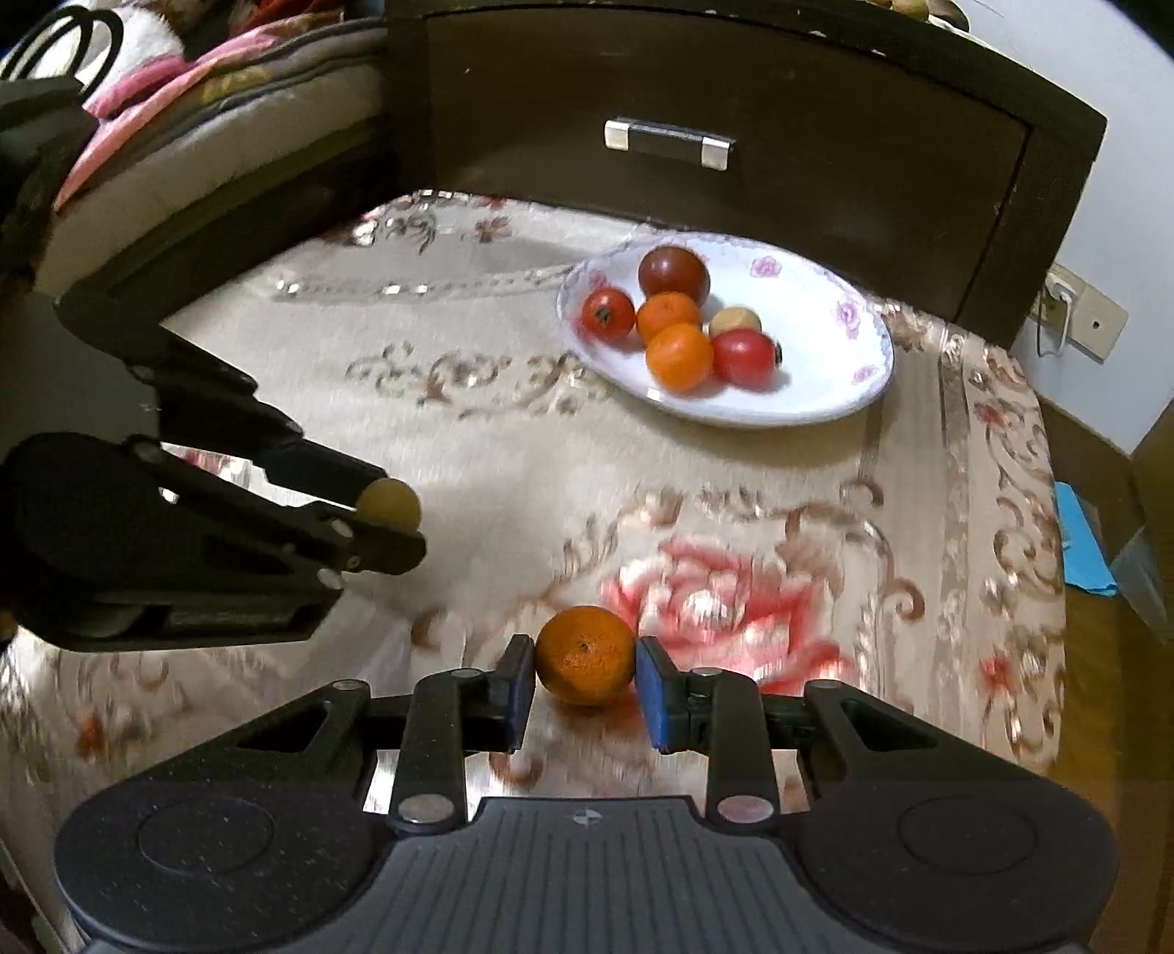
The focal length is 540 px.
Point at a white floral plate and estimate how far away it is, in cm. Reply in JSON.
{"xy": [837, 349], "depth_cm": 27.2}
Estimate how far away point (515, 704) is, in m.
0.098
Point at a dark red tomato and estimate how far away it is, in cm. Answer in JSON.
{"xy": [748, 359], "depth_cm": 24.4}
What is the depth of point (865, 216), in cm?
28.1
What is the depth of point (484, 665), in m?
0.182
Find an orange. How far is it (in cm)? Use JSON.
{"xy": [585, 654], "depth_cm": 13.3}
